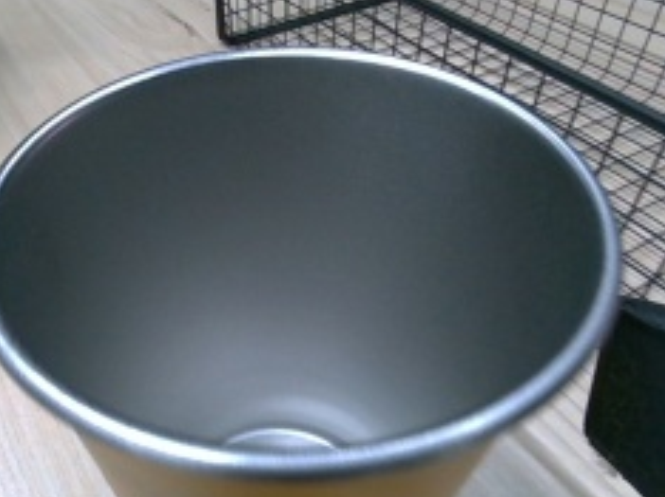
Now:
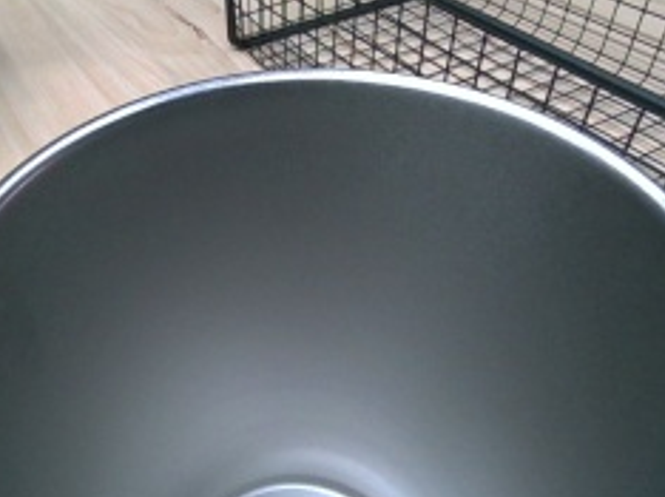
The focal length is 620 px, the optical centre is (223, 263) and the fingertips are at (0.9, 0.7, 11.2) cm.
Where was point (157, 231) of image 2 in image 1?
[157, 182]
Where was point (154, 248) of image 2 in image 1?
[154, 197]
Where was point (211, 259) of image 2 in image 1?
[202, 209]
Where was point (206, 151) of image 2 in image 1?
[198, 114]
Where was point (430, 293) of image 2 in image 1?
[393, 240]
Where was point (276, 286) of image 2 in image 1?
[258, 235]
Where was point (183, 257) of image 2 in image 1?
[178, 206]
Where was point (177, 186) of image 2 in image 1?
[174, 143]
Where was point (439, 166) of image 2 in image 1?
[395, 127]
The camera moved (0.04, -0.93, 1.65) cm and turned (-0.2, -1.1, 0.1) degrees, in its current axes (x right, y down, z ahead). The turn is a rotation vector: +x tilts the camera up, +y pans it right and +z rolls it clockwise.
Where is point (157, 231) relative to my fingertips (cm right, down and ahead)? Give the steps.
In image 1: (157, 182)
Lens distortion: small
Without the rotation = (157, 182) rotated by (0.2, 1.1, -0.1) degrees = (169, 180)
Parallax in y = 180 - 231 = -51 px
Pixels from centre = 180 - 263 = -83 px
Depth = (focal length × move down - pixels from centre × move ahead) / parallax = (620 × (-0.93) - (-83) × 1.65) / (-51) = (-576.6 - (-136.95)) / (-51) = -439.65 / (-51) = 8.6 cm
Right of the camera = (x - centre x) × depth / focal length = (157 - 223) × 8.6 / 620 = -0.9 cm
Down from the camera = (y - centre y) × depth / focal length = (231 - 263) × 8.6 / 620 = -0.4 cm
From the fingertips = (right, down, depth) - fingertips = (-0.9, -0.4, 8.6) - (0.9, 0.7, 11.2) = (-1.8, -1.1, -2.6) cm
Between the fingers? no
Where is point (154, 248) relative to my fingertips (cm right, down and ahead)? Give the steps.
In image 1: (154, 197)
Lens distortion: small
Without the rotation = (154, 197) rotated by (0.2, 1.1, -0.1) degrees = (166, 195)
Parallax in y = 195 - 248 = -53 px
Pixels from centre = 195 - 263 = -68 px
Depth = (focal length × move down - pixels from centre × move ahead) / parallax = (620 × (-0.93) - (-68) × 1.65) / (-53) = (-576.6 - (-112.2)) / (-53) = -464.4 / (-53) = 8.8 cm
Right of the camera = (x - centre x) × depth / focal length = (154 - 223) × 8.8 / 620 = -1.0 cm
Down from the camera = (y - centre y) × depth / focal length = (248 - 263) × 8.8 / 620 = -0.2 cm
From the fingertips = (right, down, depth) - fingertips = (-1.0, -0.2, 8.8) - (0.9, 0.7, 11.2) = (-1.9, -0.9, -2.4) cm
Between the fingers? maybe
